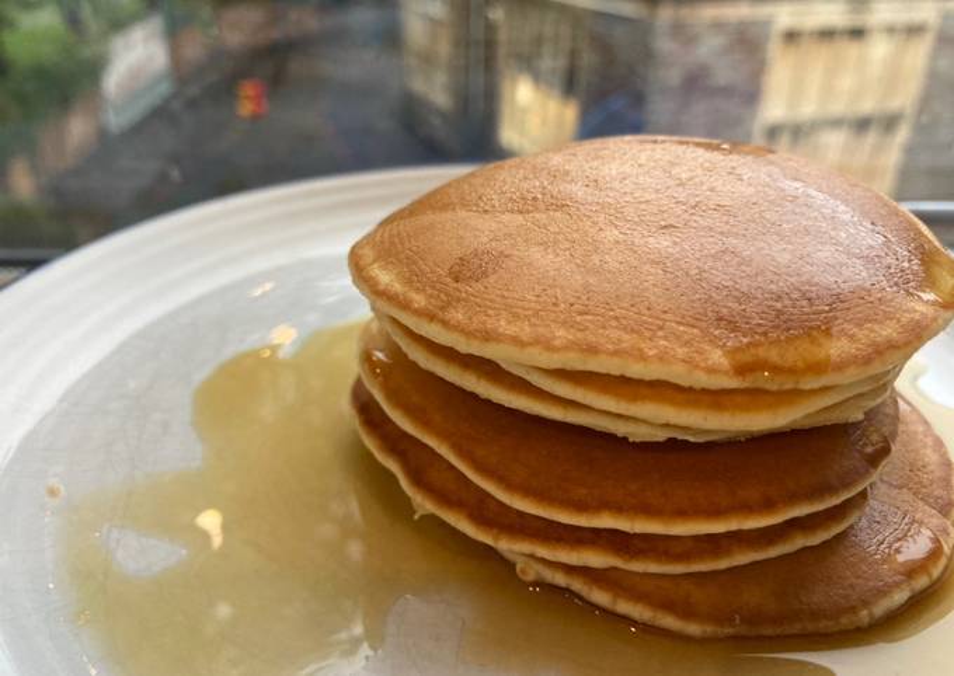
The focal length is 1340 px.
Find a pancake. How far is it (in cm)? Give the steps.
Pixel: (620, 464)
Opposite edges: (368, 389), (860, 490)
Apparent span = √((860 − 368)² + (490 − 389)²) = 502 px
Actual span ≈ 9.3 cm
Depth = focal length × actual span ÷ apparent span = 1340 × 9.3 ÷ 502 = 24.8 cm
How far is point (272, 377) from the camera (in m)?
0.307
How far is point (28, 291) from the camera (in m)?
0.319
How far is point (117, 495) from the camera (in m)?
0.269
